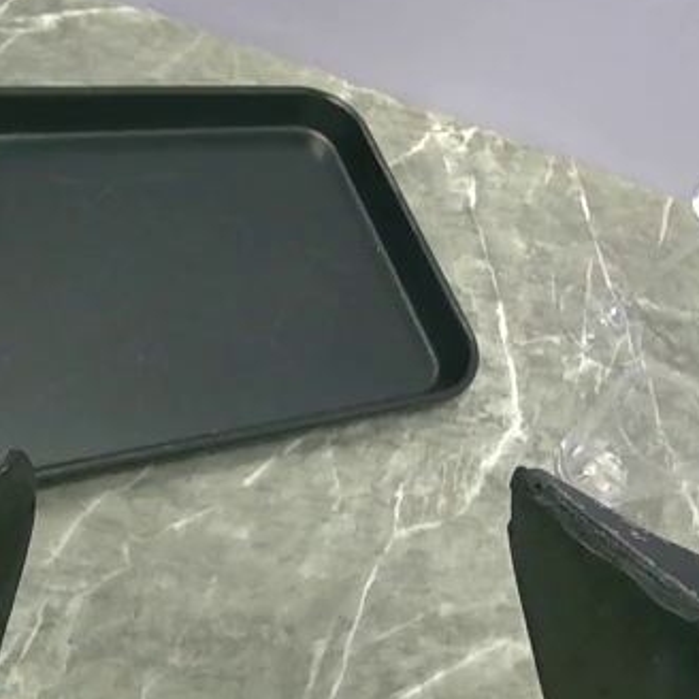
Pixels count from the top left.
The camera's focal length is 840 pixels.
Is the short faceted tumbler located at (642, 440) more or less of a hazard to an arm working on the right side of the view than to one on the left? More.
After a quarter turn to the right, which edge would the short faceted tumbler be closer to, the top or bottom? Bottom.
